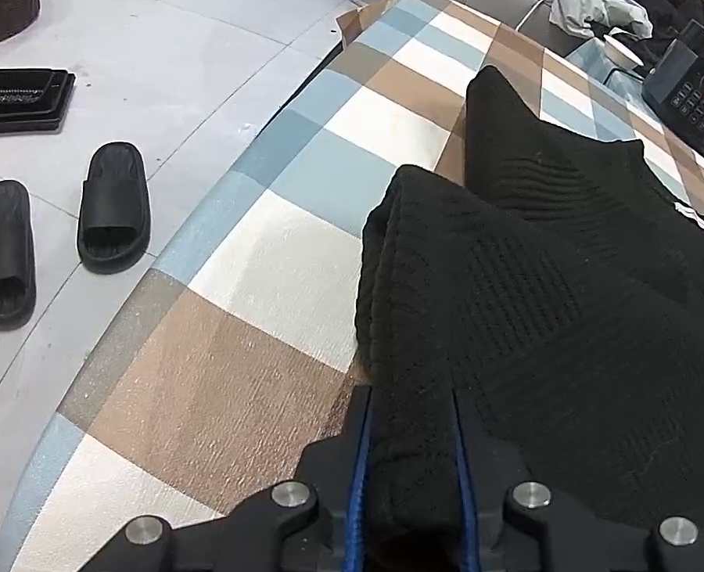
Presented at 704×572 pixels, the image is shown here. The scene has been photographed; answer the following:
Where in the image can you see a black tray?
(12, 98)

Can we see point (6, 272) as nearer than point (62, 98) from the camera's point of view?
Yes

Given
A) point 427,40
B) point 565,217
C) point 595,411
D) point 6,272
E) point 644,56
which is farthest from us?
point 644,56

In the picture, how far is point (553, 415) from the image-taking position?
0.578ft

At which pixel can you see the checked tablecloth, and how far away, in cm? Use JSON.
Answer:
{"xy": [236, 334], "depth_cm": 19.1}

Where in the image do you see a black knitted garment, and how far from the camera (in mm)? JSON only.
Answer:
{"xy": [581, 334], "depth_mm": 196}

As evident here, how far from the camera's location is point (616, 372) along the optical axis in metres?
0.192

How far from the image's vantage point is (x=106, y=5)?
52.14 inches

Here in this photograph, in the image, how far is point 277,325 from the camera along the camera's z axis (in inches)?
7.88

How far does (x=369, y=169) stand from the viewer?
0.284m

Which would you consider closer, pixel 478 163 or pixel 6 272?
pixel 478 163

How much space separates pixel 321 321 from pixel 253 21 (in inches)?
64.87

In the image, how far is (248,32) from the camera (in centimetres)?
145.2

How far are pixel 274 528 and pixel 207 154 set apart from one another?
108.5 centimetres

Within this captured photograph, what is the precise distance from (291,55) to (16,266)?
43.72 inches

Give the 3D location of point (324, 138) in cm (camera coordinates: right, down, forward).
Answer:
(-1.8, -9.0, 28.7)

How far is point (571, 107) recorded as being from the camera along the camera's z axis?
1.565ft

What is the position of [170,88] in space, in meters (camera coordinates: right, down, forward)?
(-0.499, -0.519, 1.148)

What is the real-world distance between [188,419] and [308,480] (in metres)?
0.091

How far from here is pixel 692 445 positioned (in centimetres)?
18.3
